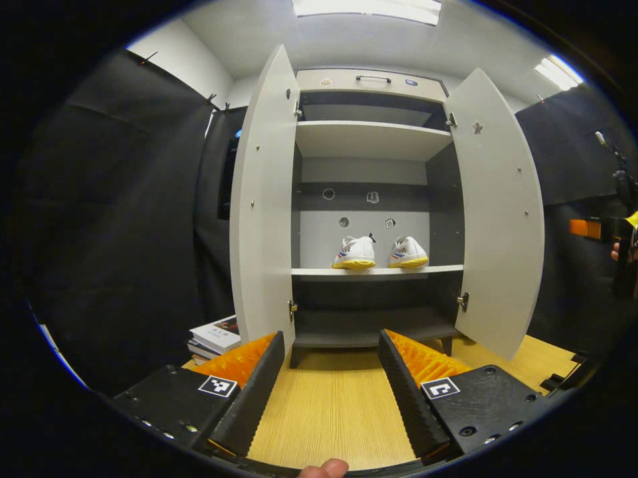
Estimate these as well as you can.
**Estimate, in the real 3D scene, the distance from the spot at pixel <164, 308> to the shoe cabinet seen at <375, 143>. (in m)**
1.039

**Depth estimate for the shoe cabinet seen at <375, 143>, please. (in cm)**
53.1

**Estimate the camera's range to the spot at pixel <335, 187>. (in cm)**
60.1

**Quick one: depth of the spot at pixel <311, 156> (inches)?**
24.1

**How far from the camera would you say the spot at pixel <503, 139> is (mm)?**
257

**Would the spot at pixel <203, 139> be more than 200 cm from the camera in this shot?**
no

